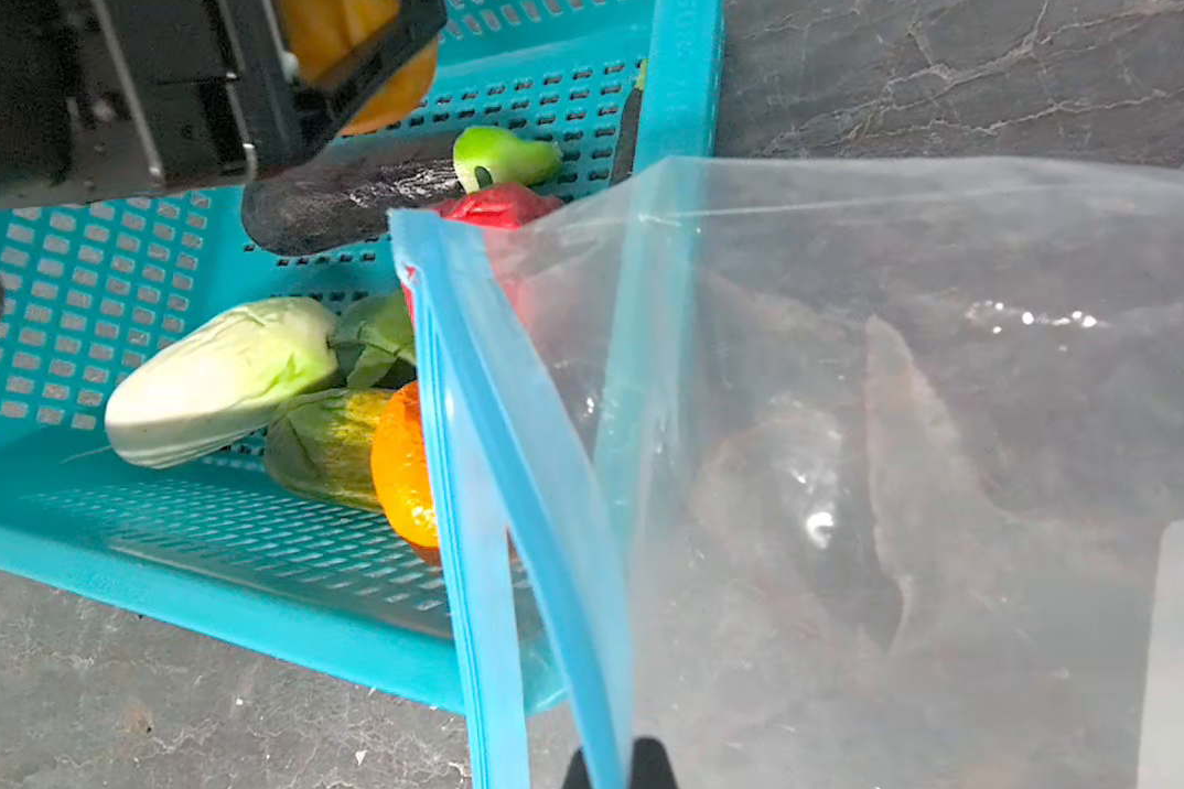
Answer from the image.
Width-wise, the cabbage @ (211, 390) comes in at 4.7cm.
